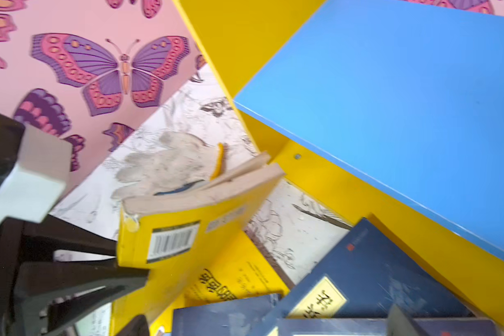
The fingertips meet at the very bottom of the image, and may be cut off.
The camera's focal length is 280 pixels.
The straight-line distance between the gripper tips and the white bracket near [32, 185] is 0.115 m.
